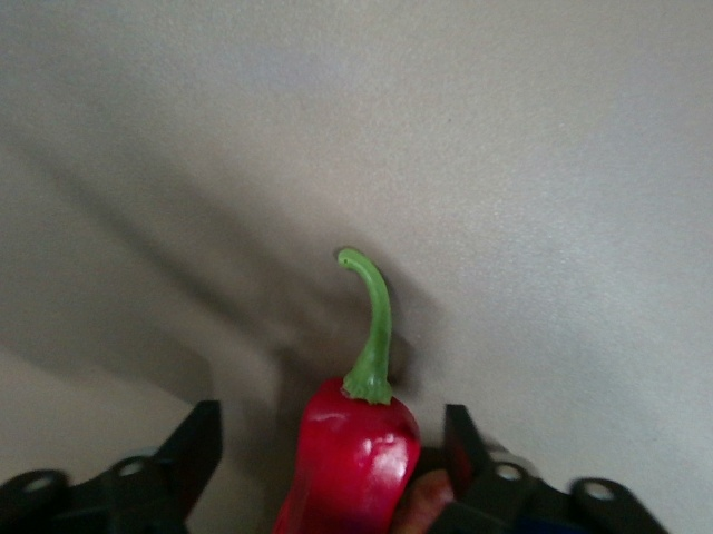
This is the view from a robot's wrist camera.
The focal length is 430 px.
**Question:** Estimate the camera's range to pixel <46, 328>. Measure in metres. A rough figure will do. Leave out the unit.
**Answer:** 0.15

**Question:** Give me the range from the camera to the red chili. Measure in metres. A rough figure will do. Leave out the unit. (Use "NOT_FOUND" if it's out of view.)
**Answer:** 0.13

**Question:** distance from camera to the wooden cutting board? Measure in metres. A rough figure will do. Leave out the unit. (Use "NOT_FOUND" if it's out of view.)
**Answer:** NOT_FOUND

